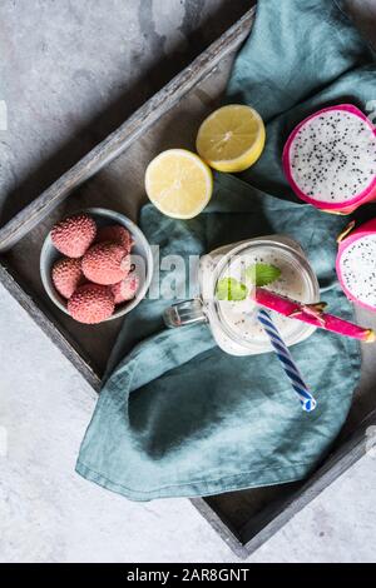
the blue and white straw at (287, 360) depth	73.8 cm.
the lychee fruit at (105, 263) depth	79.8 cm.
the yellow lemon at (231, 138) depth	82.1 cm.
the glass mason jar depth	78.1 cm.
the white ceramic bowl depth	83.9 cm.
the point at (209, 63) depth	84.1 cm.
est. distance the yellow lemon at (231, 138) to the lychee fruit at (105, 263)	14.2 cm.
